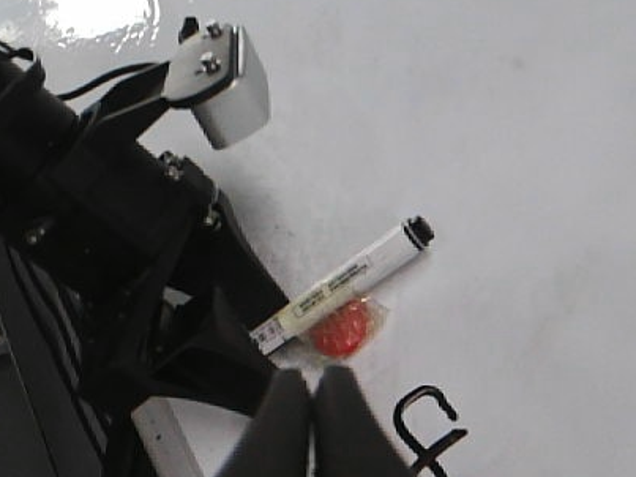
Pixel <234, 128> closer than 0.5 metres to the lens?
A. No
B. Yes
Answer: B
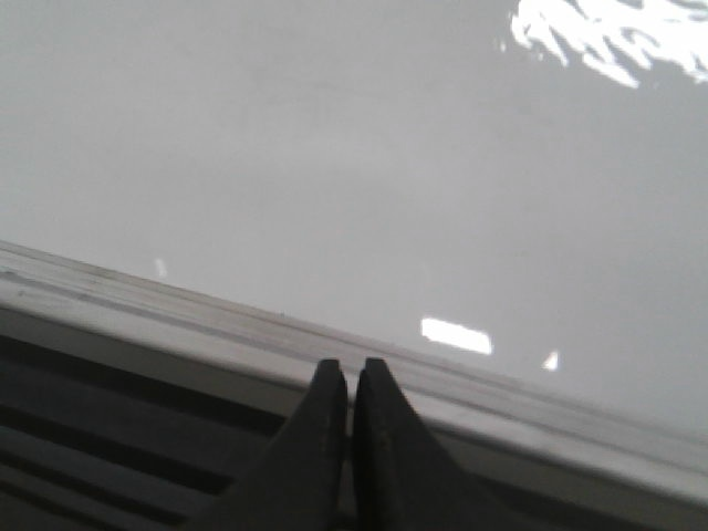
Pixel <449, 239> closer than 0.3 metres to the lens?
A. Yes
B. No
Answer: A
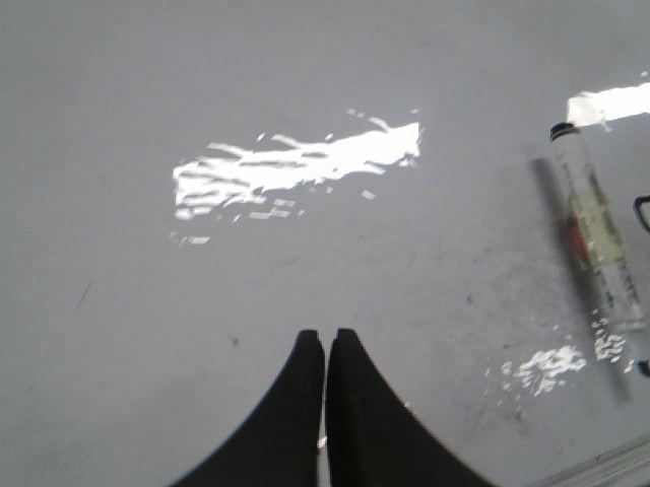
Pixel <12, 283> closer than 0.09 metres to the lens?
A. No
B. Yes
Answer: A
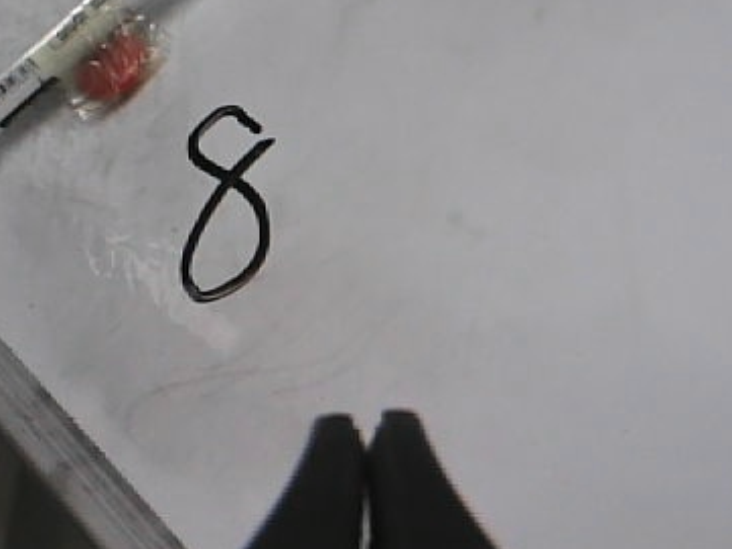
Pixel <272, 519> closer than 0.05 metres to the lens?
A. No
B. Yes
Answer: A
